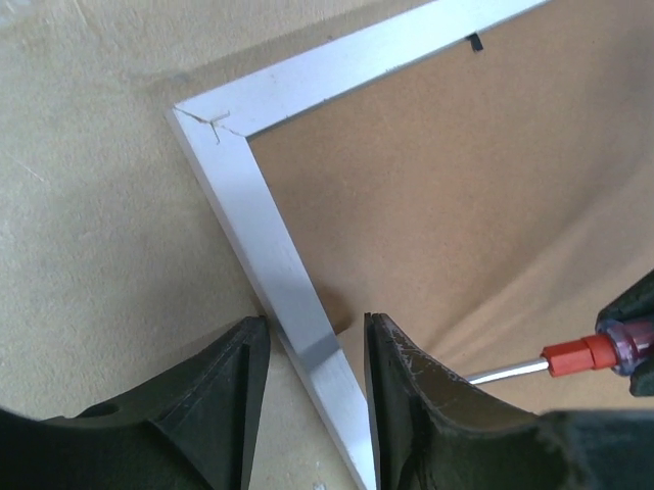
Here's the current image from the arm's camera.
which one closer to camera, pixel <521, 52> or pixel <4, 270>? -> pixel <4, 270>
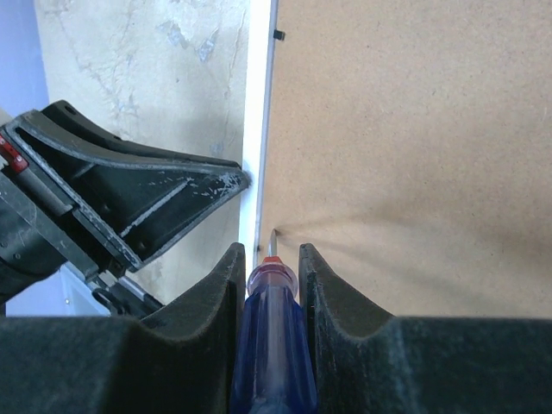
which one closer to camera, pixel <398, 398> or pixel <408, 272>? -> pixel <398, 398>
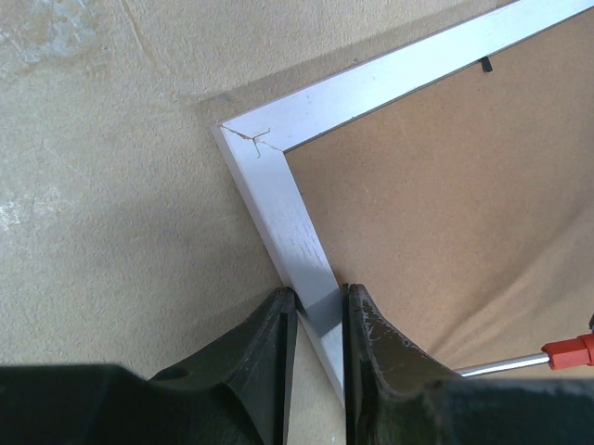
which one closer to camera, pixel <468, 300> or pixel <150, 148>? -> pixel <150, 148>
